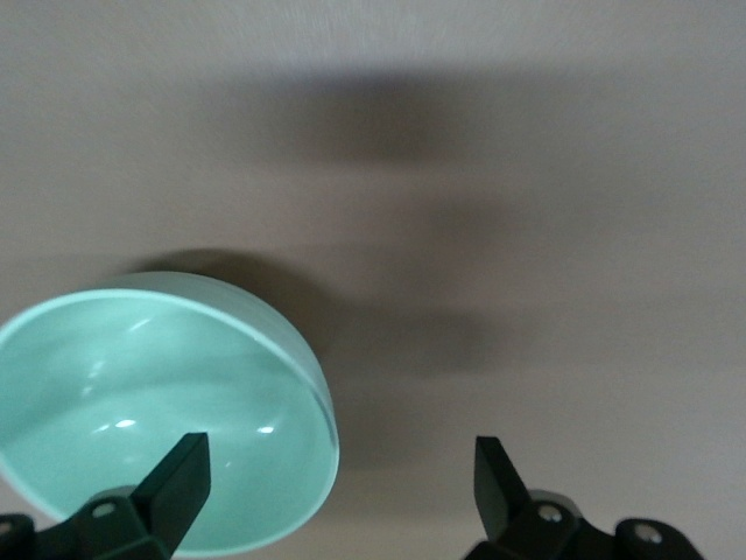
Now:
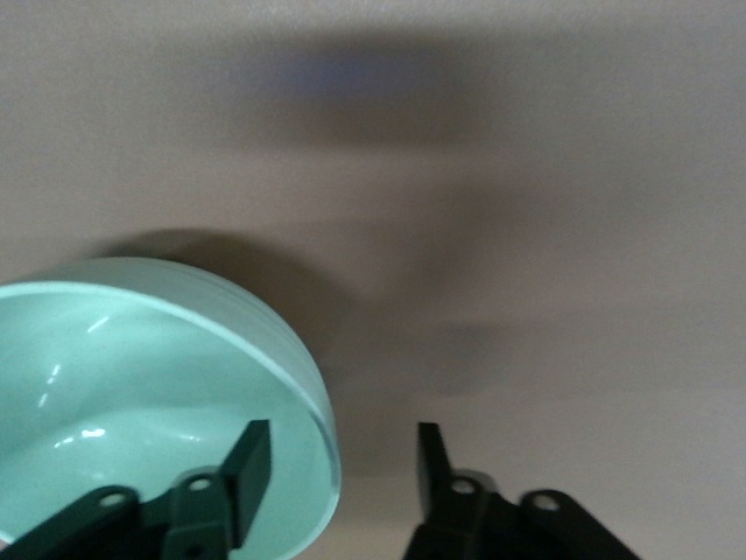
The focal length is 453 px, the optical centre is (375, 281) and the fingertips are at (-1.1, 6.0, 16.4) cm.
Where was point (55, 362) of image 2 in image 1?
[99, 358]
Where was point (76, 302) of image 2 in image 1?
[118, 309]
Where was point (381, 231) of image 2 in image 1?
[379, 246]
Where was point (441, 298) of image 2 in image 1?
[433, 299]
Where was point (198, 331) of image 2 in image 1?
[217, 326]
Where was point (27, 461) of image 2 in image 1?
[68, 446]
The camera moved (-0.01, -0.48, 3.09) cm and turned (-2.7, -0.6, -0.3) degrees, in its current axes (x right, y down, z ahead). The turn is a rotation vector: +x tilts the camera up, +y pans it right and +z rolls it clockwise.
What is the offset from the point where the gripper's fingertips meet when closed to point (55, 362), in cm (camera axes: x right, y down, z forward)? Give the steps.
In image 1: (99, 358)
Lens distortion: small
Corrected for the turn = (99, 358) rotated by (2.7, 0.6, 0.3) degrees = (107, 334)
Shift in x = 107 - 55 = 52 px
Pixels from centre = 107 - 375 = -268 px
Depth = (focal length × move right - pixels from centre × move ahead) / shift = (453 × (-0.01) - (-268) × 3.09) / 52 = (-4.53 - (-828.12)) / 52 = 823.59 / 52 = 15.8 cm
Right of the camera = (x - centre x) × depth / focal length = (55 - 375) × 15.8 / 453 = -11.2 cm
Down from the camera = (y - centre y) × depth / focal length = (362 - 281) × 15.8 / 453 = 2.8 cm
From the fingertips = (right, down, depth) - fingertips = (-11.2, 2.8, 15.8) - (-1.1, 6.0, 16.4) = (-10.1, -3.2, -0.6) cm
Between the fingers? no
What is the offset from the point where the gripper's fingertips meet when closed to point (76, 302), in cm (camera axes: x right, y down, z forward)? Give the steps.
In image 1: (118, 309)
Lens distortion: small
Corrected for the turn = (118, 309) rotated by (2.7, 0.6, 0.3) degrees = (125, 286)
Shift in x = 125 - 76 = 49 px
Pixels from centre = 125 - 375 = -250 px
Depth = (focal length × move right - pixels from centre × move ahead) / shift = (453 × (-0.01) - (-250) × 3.09) / 49 = (-4.53 - (-772.5)) / 49 = 767.97 / 49 = 15.7 cm
Right of the camera = (x - centre x) × depth / focal length = (76 - 375) × 15.7 / 453 = -10.4 cm
Down from the camera = (y - centre y) × depth / focal length = (302 - 281) × 15.7 / 453 = 0.7 cm
From the fingertips = (right, down, depth) - fingertips = (-10.4, 0.7, 15.7) - (-1.1, 6.0, 16.4) = (-9.3, -5.3, -0.7) cm
Between the fingers? no
